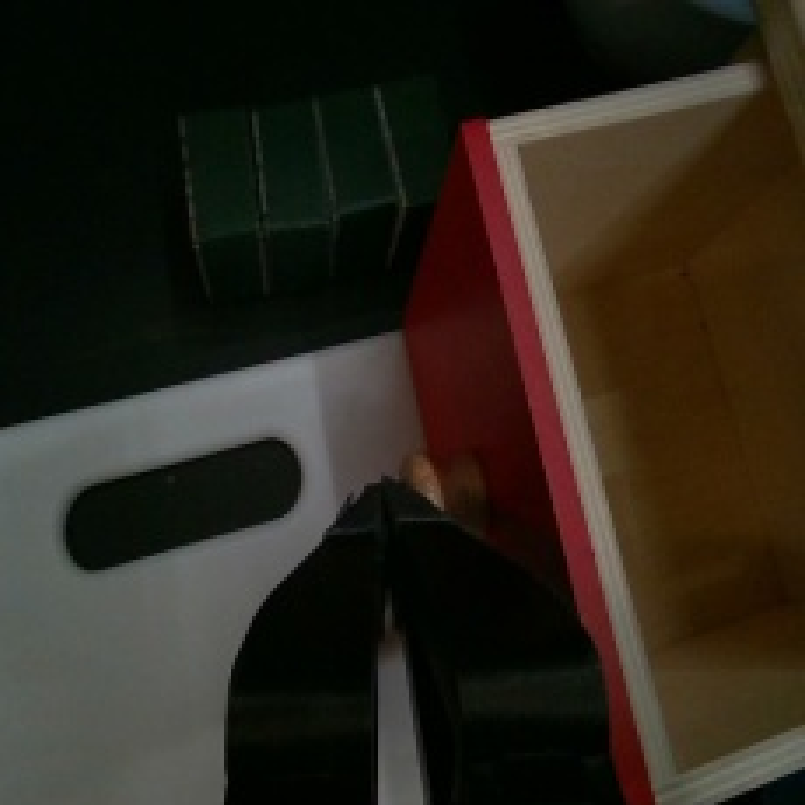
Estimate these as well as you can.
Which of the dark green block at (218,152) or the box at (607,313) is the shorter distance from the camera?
The dark green block
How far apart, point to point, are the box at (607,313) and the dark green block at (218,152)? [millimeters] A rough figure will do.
152 millimeters
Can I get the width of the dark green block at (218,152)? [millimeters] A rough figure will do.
23 millimeters
